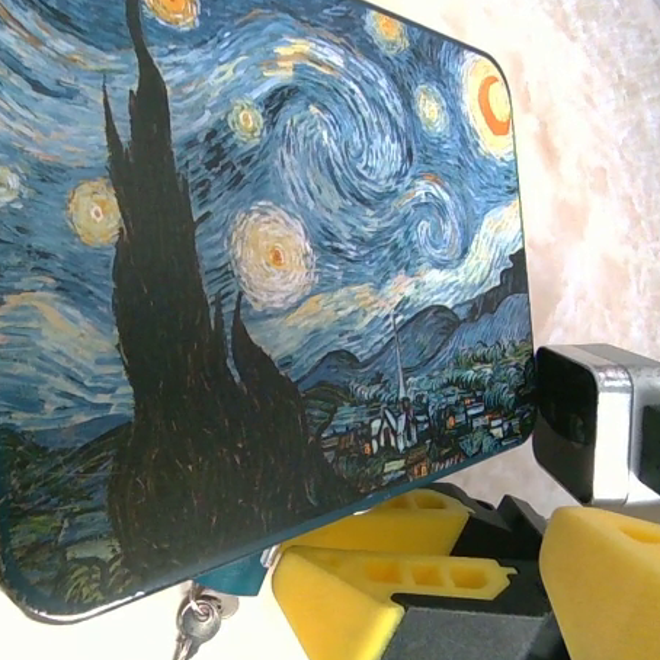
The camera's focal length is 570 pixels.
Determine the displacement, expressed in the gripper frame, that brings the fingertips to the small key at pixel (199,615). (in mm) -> 19 mm to the left, 101 mm down, 60 mm forward
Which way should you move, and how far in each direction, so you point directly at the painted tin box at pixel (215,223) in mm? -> 9 mm to the left, 39 mm up
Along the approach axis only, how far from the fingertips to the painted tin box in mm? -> Around 43 mm
